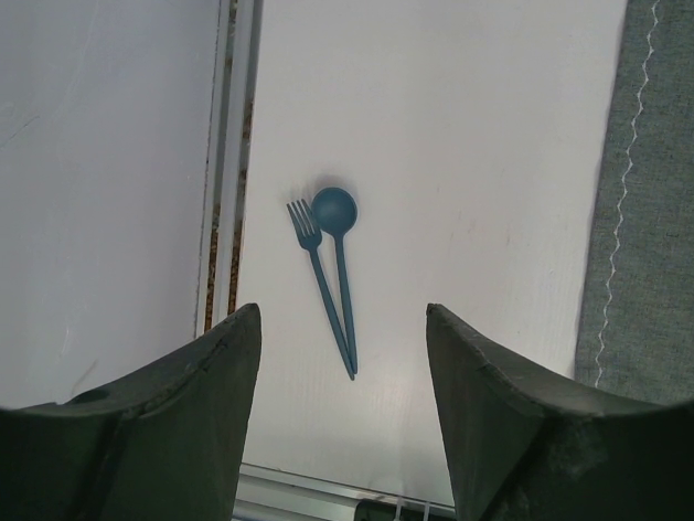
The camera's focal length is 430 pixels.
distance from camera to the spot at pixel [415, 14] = 37.8 centimeters
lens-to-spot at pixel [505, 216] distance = 38.1 centimeters
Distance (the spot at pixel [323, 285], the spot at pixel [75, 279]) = 20.3 centimeters
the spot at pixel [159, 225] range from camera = 41.2 centimeters
